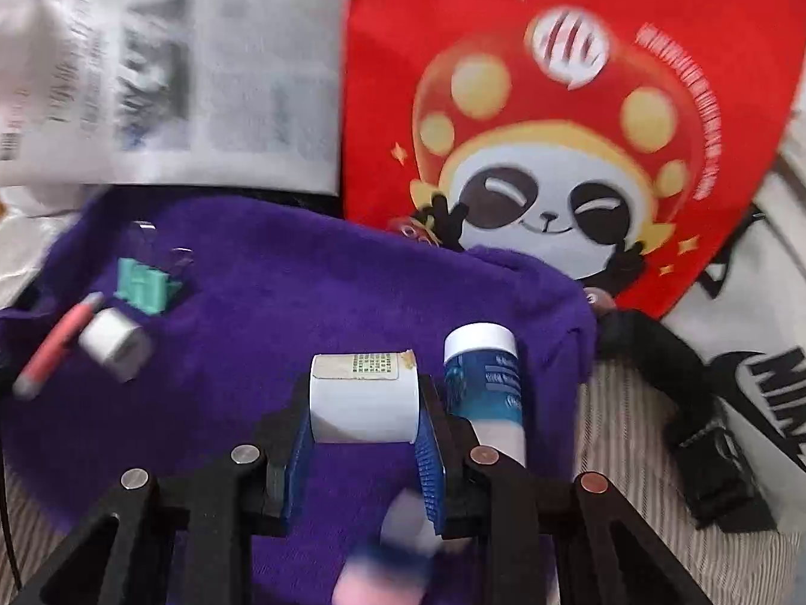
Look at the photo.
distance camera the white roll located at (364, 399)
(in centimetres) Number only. 9.8
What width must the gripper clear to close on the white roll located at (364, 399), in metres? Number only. 0.030
